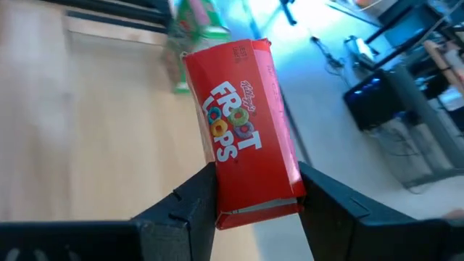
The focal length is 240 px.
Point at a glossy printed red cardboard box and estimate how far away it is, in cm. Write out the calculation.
Location: (243, 153)
Endpoints: (223, 44), (263, 219)
Span in pixels = √((263 - 223)² + (219 - 44)²) = 180 px
Physical span ≈ 7.0 cm
Depth = focal length · physical span / span in pixels = 240 · 7.0 / 180 = 9.3 cm
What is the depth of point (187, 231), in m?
0.060
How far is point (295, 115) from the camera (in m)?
2.117
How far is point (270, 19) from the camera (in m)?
2.686
